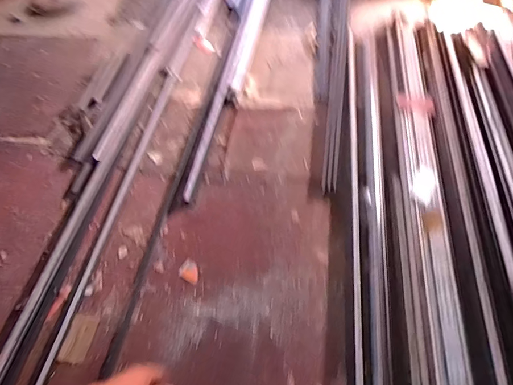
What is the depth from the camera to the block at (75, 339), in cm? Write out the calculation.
Edge pixels: (90, 314), (68, 363)
Real span parallel to the image plane ≈ 24.0 cm
Span in the image = sqrt((90 - 68)^2 + (363 - 314)^2) = 54 px
Focal length ≈ 370 px
Depth = focal length * real span / span in the image = 370 * 24.0 / 54 = 164.4 cm
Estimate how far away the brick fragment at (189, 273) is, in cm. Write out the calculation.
Edge pixels: (189, 258), (189, 283)
Real span parallel to the image plane ≈ 12.1 cm
Span in the image = 283 - 258 = 25 px
Depth = focal length * real span / span in the image = 370 * 12.1 / 25 = 179.1 cm
